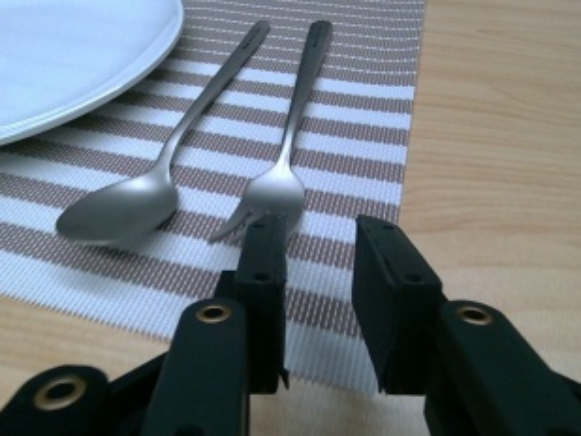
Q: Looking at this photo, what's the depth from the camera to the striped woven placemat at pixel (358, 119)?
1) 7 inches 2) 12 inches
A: 1
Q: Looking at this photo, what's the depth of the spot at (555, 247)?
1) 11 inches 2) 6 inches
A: 2
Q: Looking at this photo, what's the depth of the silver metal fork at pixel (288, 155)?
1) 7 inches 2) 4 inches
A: 1
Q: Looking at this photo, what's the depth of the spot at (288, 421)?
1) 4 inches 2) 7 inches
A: 1
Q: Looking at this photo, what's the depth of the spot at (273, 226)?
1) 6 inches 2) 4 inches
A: 2
